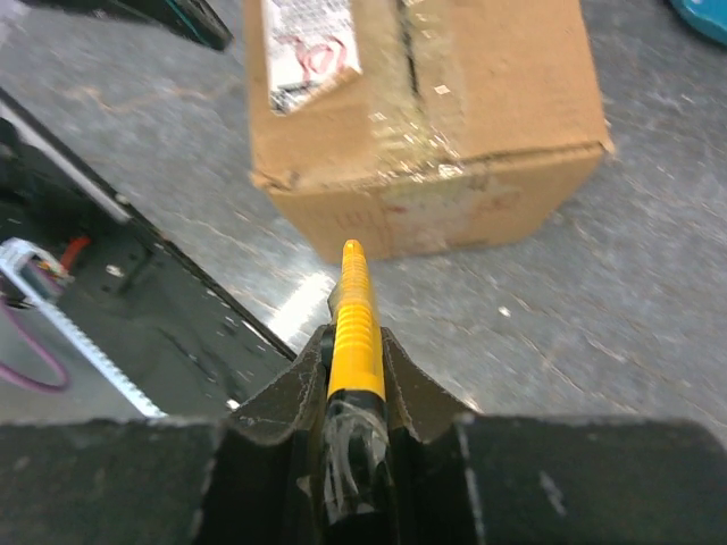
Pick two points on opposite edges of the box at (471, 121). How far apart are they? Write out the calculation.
True size ≈ 18.7 cm
Edges: (251, 133), (603, 115)
Size in pixels = sqrt((603 - 251)^2 + (133 - 115)^2) = 352 px
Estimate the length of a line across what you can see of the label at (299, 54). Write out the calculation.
True size ≈ 5.2 cm
Edges: (267, 57), (357, 51)
Size in pixels = sqrt((357 - 267)^2 + (57 - 51)^2) = 90 px
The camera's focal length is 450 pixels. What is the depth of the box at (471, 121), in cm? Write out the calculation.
Distance = focal length * true size / size in pixels = 450 * 18.7 / 352 = 23.9 cm
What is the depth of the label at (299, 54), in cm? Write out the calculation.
Distance = focal length * true size / size in pixels = 450 * 5.2 / 90 = 26.0 cm
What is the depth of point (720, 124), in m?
0.401
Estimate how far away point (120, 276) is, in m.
0.433
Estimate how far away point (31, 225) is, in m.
0.380
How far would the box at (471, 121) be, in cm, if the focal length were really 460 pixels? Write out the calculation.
Distance = focal length * true size / size in pixels = 460 * 18.7 / 352 = 24.4 cm
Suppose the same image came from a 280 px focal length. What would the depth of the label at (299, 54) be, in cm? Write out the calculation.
Distance = focal length * true size / size in pixels = 280 * 5.2 / 90 = 16.2 cm
